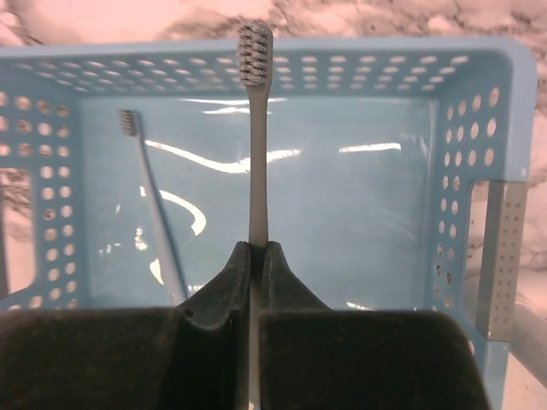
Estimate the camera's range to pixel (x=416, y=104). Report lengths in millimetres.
233
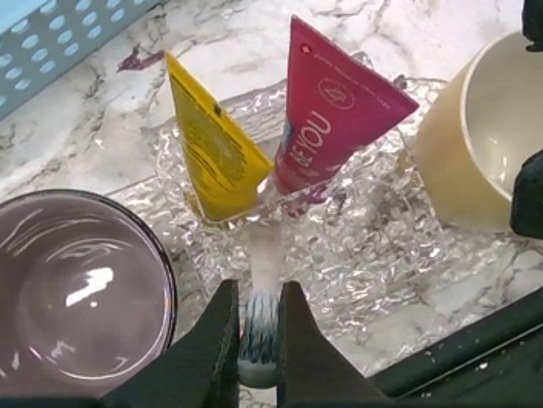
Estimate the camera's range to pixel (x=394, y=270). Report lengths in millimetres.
327
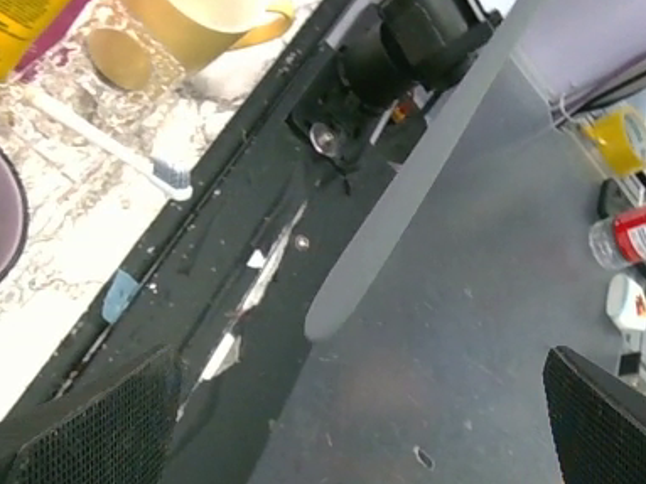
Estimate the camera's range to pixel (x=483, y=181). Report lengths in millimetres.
693
